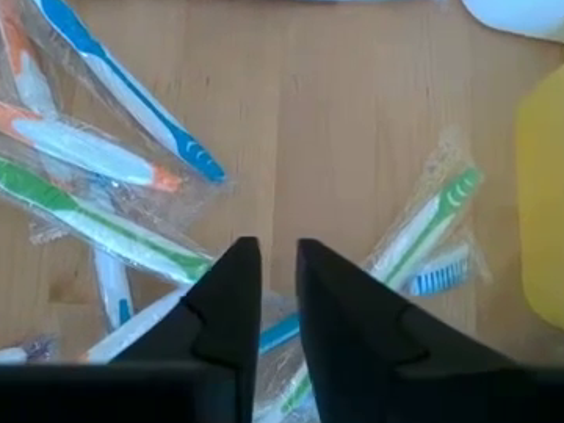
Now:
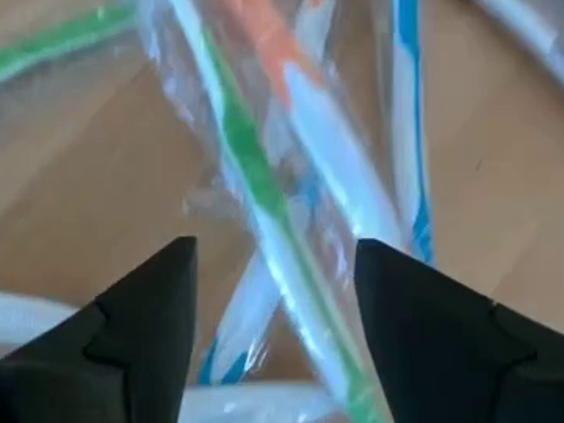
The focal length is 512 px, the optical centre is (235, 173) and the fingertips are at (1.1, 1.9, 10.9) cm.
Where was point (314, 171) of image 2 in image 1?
[91, 172]
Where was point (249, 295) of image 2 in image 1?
[105, 266]
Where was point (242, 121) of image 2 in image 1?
[10, 172]
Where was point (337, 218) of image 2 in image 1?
[124, 188]
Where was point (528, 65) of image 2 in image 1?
out of view
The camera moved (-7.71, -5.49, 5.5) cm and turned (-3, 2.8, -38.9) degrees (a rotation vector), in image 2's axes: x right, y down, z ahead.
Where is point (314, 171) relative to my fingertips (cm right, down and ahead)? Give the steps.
Match in image 1: (91, 172)
Lens distortion: small
Corrected for the turn = (91, 172) rotated by (3, -2.8, 38.9) degrees = (107, 47)
Shift in x = 107 - 314 = -207 px
Pixels from centre = 107 - 235 = -128 px
Depth = (focal length * move right - pixels from centre * move ahead) / shift = (512 * (-7.71) - (-128) * 5.5) / (-207) = (-3947.52 - (-704)) / (-207) = -3243.52 / (-207) = 15.7 cm
Right of the camera = (x - centre x) * depth / focal length = (314 - 235) * 15.7 / 512 = 2.4 cm
Down from the camera = (y - centre y) * depth / focal length = (171 - 173) * 15.7 / 512 = -0.1 cm
From the fingertips = (right, down, depth) - fingertips = (2.4, -0.1, 15.7) - (1.1, 1.9, 10.9) = (1.3, -2.0, 4.8) cm
If I closed now, would that point be between the fingertips? no
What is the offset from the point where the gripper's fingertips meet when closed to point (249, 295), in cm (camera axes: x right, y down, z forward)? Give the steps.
Match in image 1: (105, 266)
Lens distortion: small
Corrected for the turn = (105, 266) rotated by (3, -2.8, 38.9) degrees = (59, 130)
Shift in x = 59 - 249 = -190 px
Pixels from centre = 59 - 235 = -176 px
Depth = (focal length * move right - pixels from centre * move ahead) / shift = (512 * (-7.71) - (-176) * 5.5) / (-190) = (-3947.52 - (-968)) / (-190) = -2979.52 / (-190) = 15.7 cm
Right of the camera = (x - centre x) * depth / focal length = (249 - 235) * 15.7 / 512 = 0.4 cm
Down from the camera = (y - centre y) * depth / focal length = (295 - 173) * 15.7 / 512 = 3.7 cm
From the fingertips = (right, down, depth) - fingertips = (0.4, 3.7, 15.7) - (1.1, 1.9, 10.9) = (-0.7, 1.8, 4.8) cm
If I closed now, would that point be between the fingertips? no
